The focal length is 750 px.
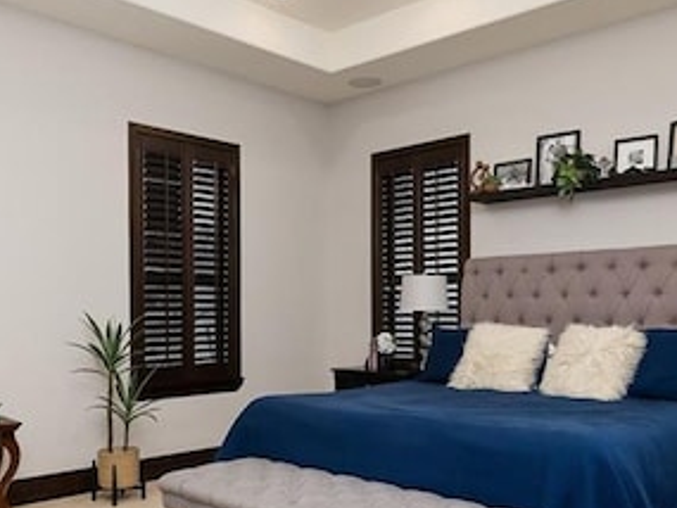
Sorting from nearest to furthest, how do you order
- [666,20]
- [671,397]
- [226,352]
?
[671,397]
[666,20]
[226,352]

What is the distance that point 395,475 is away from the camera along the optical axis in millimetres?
3076

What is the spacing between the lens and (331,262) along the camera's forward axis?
21.8 feet

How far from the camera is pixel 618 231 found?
190 inches

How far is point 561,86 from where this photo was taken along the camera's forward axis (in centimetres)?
519

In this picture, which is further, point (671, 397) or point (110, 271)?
point (110, 271)

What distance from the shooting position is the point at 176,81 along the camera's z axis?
221 inches

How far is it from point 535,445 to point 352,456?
890mm

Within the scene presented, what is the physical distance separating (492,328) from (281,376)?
7.32 ft

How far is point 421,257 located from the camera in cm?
596

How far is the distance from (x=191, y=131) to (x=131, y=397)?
2.02m

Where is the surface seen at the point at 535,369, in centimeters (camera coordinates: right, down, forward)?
(116, 69, 433)

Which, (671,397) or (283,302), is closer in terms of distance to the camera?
(671,397)

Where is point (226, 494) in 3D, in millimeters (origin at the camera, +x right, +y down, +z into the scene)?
(-466, 1012, 3026)

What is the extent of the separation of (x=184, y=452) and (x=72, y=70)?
275 centimetres

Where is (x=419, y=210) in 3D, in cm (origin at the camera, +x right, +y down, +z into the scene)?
(64, -33, 601)

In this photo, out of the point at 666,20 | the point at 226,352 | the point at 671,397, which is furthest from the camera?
the point at 226,352

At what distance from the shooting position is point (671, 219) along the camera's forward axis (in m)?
4.62

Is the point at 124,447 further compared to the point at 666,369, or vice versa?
the point at 124,447

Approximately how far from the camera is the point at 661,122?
15.4ft

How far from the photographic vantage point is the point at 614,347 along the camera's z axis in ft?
13.1

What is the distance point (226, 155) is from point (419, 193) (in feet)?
5.03

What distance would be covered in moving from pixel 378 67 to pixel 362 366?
7.74 ft
